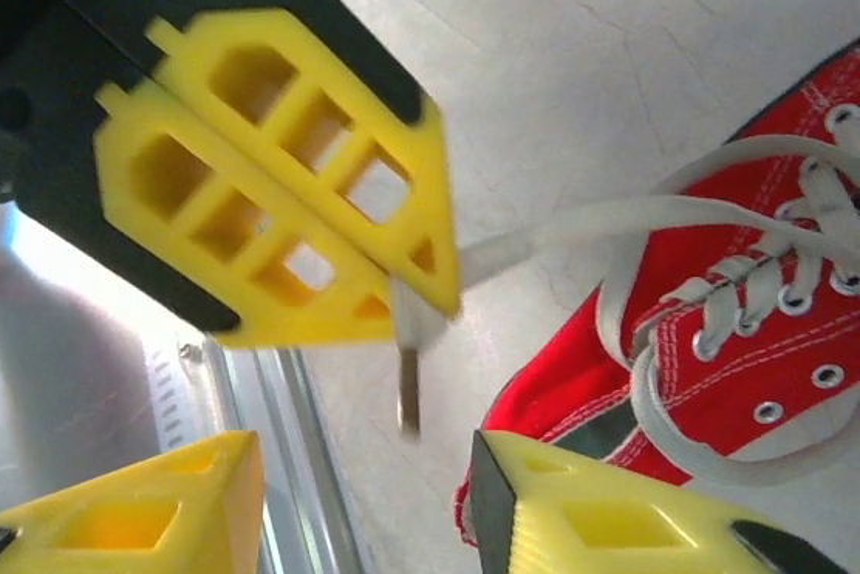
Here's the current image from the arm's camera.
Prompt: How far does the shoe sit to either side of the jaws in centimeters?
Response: I'd say 10.0 cm to the right.

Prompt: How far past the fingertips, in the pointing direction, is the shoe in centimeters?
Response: 7.5 cm ahead.

